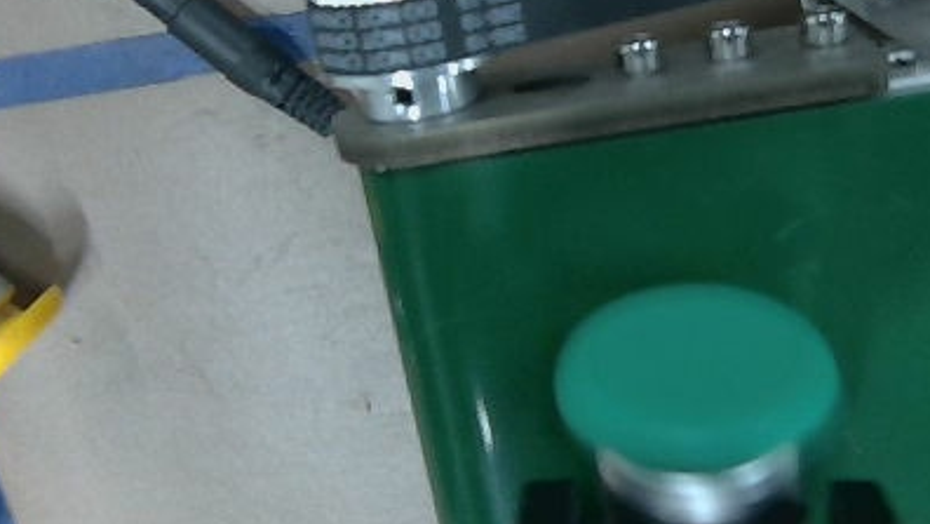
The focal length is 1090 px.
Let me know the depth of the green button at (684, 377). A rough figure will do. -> 154 mm
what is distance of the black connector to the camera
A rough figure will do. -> 211 mm
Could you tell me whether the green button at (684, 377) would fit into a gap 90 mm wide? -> yes
